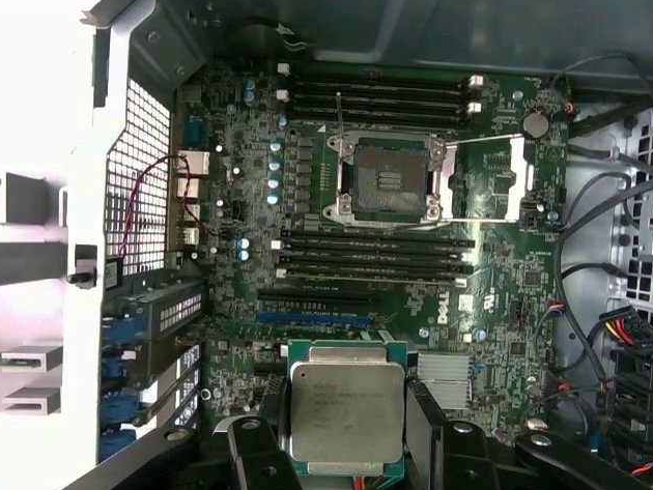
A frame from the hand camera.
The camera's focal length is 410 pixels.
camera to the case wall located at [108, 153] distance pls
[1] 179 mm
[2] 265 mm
1
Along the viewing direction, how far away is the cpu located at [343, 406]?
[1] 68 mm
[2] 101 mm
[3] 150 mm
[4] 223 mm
3
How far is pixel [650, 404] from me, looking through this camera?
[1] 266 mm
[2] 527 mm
1
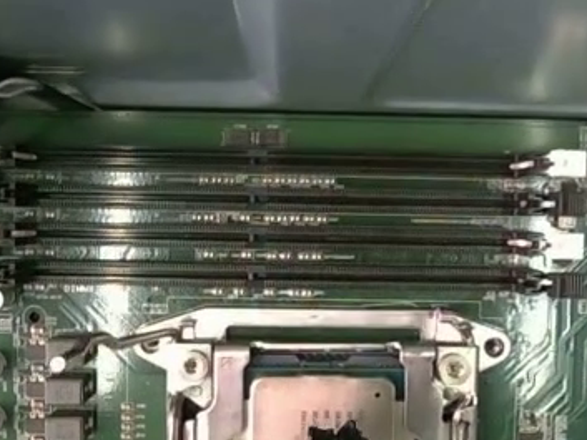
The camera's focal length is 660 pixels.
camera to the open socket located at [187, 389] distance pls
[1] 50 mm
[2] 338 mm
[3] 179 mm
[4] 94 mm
3
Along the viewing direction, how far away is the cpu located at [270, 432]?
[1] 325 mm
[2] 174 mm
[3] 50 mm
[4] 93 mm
2
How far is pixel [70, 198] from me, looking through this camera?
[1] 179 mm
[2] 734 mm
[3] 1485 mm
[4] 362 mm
1
